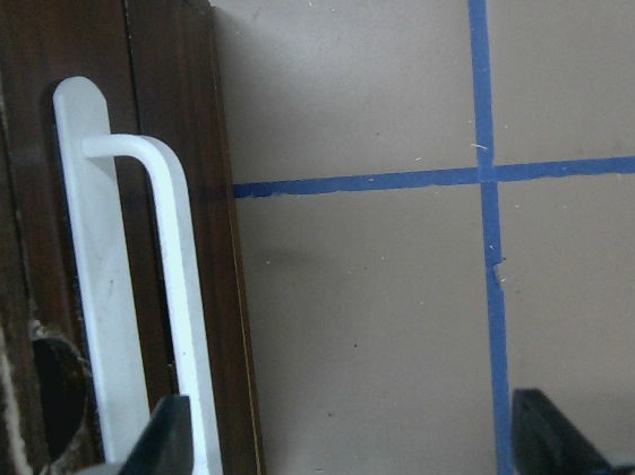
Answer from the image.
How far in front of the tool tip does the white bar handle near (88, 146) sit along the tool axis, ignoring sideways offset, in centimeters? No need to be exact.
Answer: 3 cm.
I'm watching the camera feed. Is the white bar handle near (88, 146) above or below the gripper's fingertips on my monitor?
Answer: The white bar handle near (88, 146) appears above the gripper's fingertips in the photo.
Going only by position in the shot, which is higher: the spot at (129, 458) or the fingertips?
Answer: In the shot, the fingertips appear higher than the spot at (129, 458).
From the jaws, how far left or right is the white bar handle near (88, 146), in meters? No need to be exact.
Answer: Looks like 0.09 m to the left.
